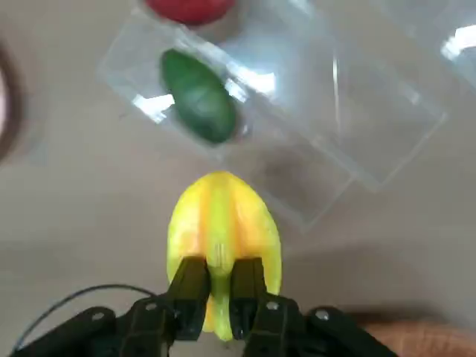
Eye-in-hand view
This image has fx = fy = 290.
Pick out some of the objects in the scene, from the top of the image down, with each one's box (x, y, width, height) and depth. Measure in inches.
1. clear plastic bag: [99, 0, 346, 227], 12.8 in
2. green avocado: [161, 49, 76, 95], 9.7 in

